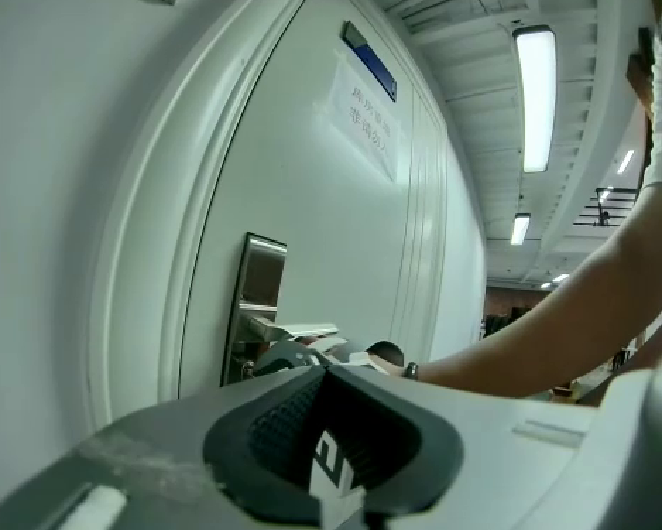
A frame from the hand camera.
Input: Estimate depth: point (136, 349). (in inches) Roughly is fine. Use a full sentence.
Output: The camera is separated from point (136, 349) by 7 in.
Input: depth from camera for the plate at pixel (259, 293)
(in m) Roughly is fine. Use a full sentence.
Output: The depth of the plate at pixel (259, 293) is 0.30 m.
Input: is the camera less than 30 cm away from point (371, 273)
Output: No
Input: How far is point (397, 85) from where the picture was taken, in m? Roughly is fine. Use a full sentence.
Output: From the lens, point (397, 85) is about 0.62 m away.
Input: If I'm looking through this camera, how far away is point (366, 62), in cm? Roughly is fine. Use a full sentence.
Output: Relative to the camera, point (366, 62) sits at a depth of 48 cm.
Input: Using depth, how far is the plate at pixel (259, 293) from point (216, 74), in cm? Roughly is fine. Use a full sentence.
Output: Between the plate at pixel (259, 293) and point (216, 74), the distance is 32 cm.
